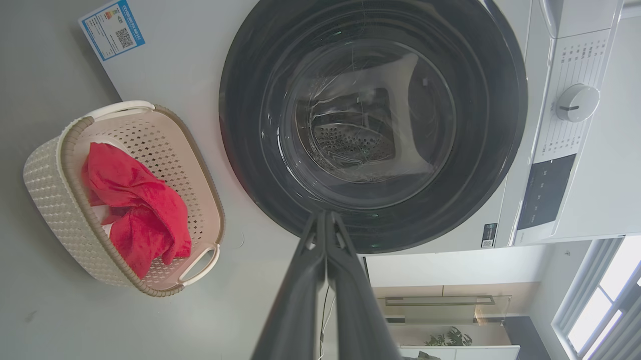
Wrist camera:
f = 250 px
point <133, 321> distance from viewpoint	42.6 centimeters
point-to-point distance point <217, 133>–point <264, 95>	12.5 centimeters
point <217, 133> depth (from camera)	43.9 centimeters
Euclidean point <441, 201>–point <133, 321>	57.7 centimeters
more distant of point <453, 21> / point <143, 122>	Point <143, 122>
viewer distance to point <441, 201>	41.5 centimeters
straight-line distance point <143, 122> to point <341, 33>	34.1 centimeters
